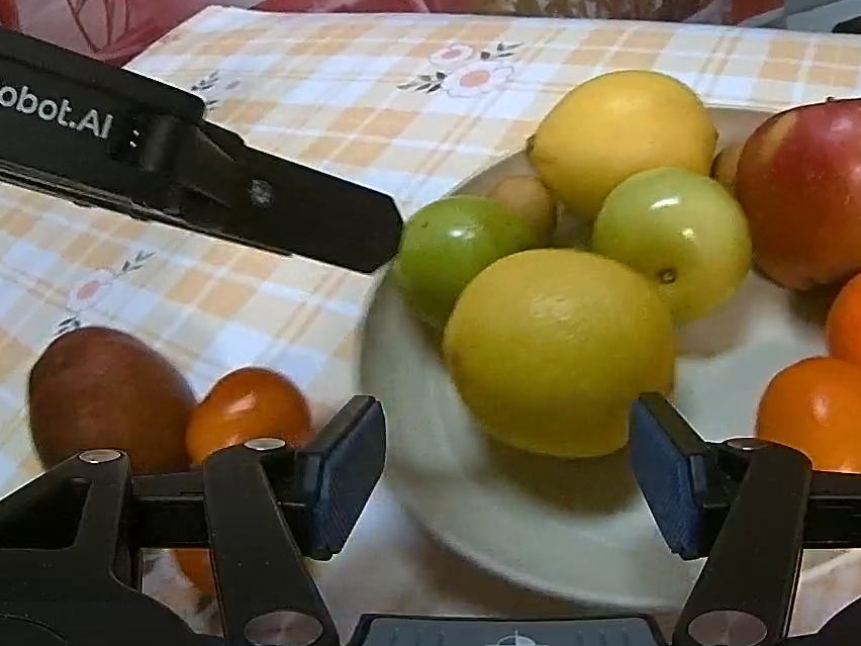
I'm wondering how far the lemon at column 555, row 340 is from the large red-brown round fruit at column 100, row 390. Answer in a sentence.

The distance is about 5.4 inches.

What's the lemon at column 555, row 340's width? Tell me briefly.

2.3 inches

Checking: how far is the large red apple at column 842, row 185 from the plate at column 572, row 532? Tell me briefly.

Approximately 4.7 inches.

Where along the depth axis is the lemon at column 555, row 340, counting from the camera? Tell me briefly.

About 7.1 inches.

